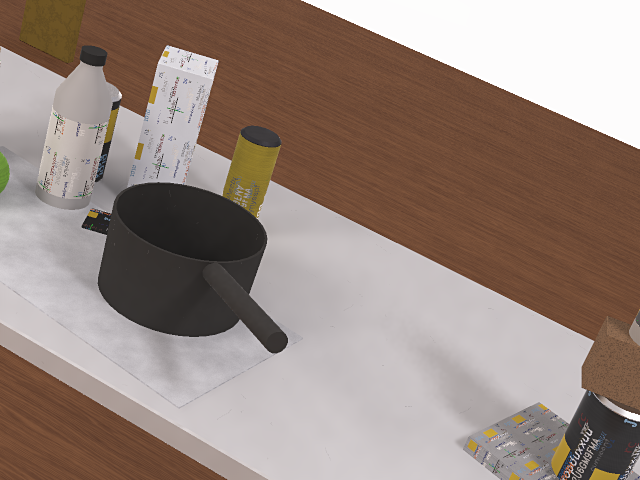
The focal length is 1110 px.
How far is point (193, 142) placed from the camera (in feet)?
4.466

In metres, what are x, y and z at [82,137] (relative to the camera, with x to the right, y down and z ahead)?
(-0.277, -0.120, 1.294)

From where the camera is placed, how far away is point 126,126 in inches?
63.26

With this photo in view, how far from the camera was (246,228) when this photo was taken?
4.140 ft

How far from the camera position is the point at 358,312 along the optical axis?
1.335m

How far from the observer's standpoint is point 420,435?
114.9 centimetres

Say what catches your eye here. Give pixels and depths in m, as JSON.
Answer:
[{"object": "can", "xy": [252, 168], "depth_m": 1.367}, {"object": "box", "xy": [173, 117], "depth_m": 1.347}]

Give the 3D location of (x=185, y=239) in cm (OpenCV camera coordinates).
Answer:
(-15.8, -0.1, 130.0)

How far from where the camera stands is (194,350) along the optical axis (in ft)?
3.798

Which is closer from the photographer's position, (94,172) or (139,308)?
(139,308)

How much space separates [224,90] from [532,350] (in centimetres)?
319.6

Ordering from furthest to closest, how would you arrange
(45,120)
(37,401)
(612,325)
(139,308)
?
(37,401)
(45,120)
(139,308)
(612,325)

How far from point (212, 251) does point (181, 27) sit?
12.502 feet

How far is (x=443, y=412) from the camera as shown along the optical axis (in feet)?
3.935

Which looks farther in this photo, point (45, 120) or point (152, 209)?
point (45, 120)

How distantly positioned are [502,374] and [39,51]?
129.02 inches

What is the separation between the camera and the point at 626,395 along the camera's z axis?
1.063m

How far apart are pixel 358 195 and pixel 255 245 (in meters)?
2.683
